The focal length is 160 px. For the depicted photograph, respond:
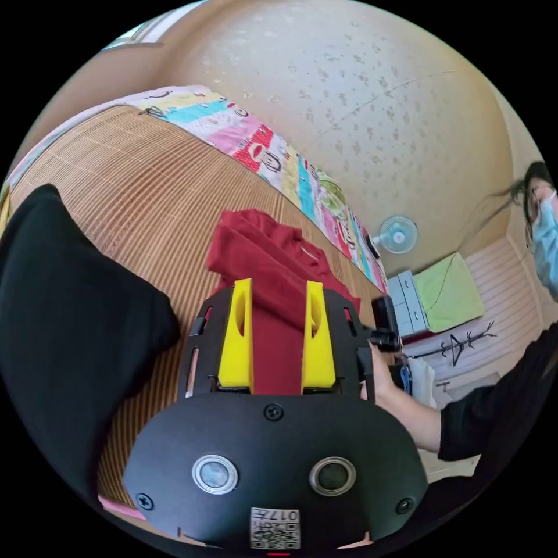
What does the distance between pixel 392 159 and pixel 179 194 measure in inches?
61.49

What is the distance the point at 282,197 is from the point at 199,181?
13.01 inches

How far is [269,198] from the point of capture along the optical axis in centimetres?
50.4

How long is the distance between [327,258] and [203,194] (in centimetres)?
50.5

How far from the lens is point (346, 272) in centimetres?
75.0

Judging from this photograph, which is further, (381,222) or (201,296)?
(381,222)

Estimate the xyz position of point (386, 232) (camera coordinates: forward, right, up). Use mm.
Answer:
(1341, 1005, 497)

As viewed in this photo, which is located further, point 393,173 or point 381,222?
point 381,222

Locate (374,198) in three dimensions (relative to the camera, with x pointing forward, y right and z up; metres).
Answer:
(1.299, 0.881, 0.823)

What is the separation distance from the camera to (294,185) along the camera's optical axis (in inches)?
28.59

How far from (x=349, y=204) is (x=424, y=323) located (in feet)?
5.939

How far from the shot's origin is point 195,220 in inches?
11.45

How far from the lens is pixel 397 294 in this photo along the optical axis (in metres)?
2.135

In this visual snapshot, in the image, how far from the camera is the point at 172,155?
28.2 cm

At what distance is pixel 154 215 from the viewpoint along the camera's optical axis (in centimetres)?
23.1

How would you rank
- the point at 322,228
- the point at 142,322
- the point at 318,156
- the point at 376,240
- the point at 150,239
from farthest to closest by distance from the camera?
the point at 376,240, the point at 318,156, the point at 322,228, the point at 150,239, the point at 142,322

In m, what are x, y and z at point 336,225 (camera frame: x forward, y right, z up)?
(0.951, 0.338, 0.370)

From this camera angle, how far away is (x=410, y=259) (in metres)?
1.959

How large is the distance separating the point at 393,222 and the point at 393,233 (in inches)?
4.34

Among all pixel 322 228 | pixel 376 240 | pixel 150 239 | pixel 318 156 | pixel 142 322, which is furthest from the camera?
pixel 376 240

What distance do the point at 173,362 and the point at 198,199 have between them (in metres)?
0.326

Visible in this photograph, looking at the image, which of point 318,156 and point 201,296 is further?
point 318,156

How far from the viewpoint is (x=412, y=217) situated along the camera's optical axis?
54.17 inches
